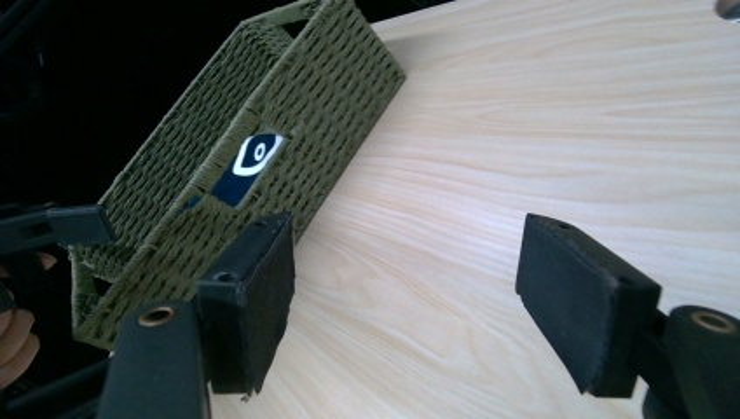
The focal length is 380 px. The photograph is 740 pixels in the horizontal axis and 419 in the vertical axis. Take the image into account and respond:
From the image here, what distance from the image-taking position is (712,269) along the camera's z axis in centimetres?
17.9

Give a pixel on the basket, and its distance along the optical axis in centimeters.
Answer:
(288, 96), 35.4 centimeters

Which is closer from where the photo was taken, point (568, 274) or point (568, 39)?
point (568, 274)

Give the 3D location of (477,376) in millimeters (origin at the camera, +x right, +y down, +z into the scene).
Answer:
(62, 96, 218)

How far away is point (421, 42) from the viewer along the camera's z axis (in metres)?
0.455

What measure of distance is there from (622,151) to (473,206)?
3.91 inches

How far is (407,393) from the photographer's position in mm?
237

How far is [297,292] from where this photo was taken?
0.352 metres

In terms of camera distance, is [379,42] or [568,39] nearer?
[568,39]

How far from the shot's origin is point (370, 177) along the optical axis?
37.6 cm

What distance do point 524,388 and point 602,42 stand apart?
10.23 inches

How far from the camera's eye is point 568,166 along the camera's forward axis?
0.829 feet

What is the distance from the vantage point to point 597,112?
261 millimetres

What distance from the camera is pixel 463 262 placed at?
10.33 inches

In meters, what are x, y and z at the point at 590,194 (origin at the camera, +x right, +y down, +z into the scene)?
(0.137, -0.009, 0.234)

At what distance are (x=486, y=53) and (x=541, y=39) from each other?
0.175ft

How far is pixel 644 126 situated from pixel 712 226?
0.250 feet

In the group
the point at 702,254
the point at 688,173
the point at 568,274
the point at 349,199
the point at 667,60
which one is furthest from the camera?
the point at 349,199
